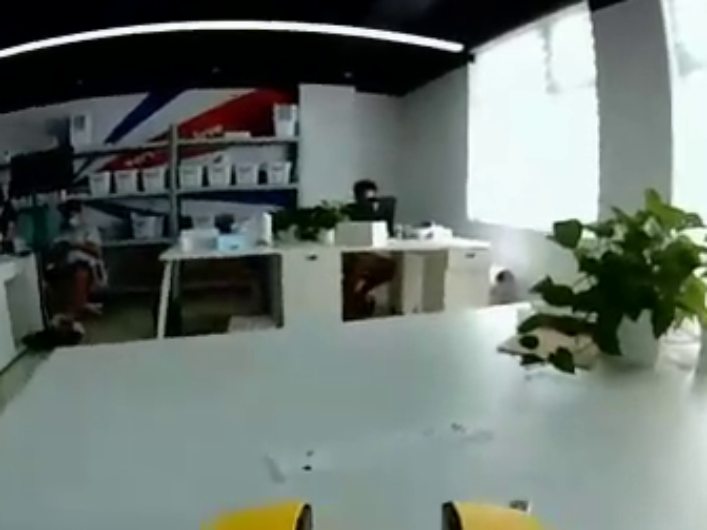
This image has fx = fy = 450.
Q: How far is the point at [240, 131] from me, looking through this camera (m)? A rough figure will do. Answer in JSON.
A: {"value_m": 4.6}
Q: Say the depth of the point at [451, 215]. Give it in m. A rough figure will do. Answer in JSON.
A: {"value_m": 4.4}
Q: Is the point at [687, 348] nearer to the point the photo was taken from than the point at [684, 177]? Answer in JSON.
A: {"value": true}
